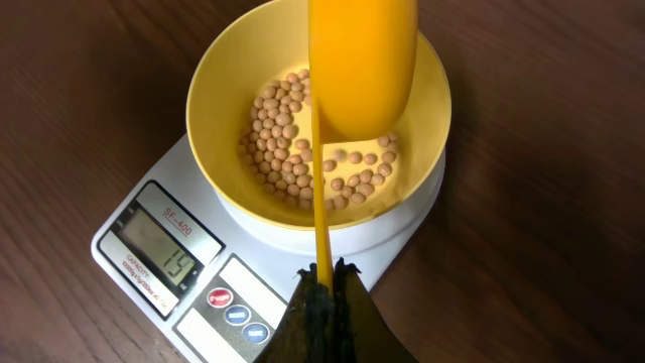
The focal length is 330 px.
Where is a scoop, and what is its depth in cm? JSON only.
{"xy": [364, 30], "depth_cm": 10.1}
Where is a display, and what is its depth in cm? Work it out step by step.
Pixel: (144, 233)
Endpoints: (148, 256), (168, 235)
Apparent size = sqrt((168 - 148)^2 + (256 - 235)^2) = 29 px
Real size: about 1.8 cm
Depth = focal length * real size / apparent size = 330 * 1.8 / 29 = 20.5 cm
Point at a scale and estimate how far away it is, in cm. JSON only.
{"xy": [203, 262], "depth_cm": 19.1}
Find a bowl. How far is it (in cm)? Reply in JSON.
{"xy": [256, 51], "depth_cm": 17.5}
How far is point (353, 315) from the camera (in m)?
0.067
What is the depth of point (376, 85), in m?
0.110
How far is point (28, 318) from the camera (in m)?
0.207
